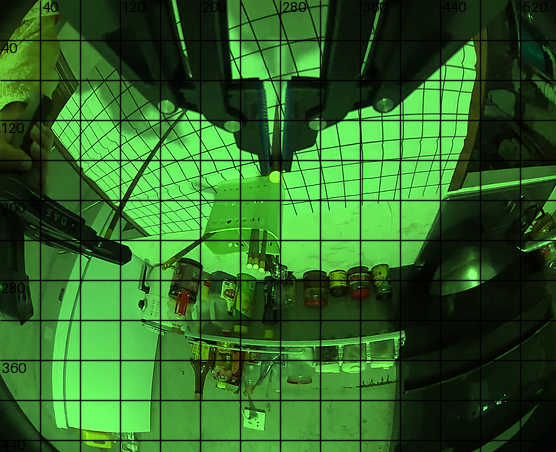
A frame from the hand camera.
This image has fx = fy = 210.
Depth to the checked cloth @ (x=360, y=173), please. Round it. 0.40 m
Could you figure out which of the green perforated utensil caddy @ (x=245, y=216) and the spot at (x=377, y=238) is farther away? The spot at (x=377, y=238)
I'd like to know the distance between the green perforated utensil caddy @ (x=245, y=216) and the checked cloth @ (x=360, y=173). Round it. 0.24 m
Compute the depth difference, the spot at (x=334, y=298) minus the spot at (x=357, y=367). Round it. 0.27 m
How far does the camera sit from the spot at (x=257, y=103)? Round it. 0.07 m
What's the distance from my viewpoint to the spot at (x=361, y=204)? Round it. 0.48 m
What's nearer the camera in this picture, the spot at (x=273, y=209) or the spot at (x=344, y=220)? The spot at (x=273, y=209)
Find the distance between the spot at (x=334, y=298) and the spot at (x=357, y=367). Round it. 0.31 m
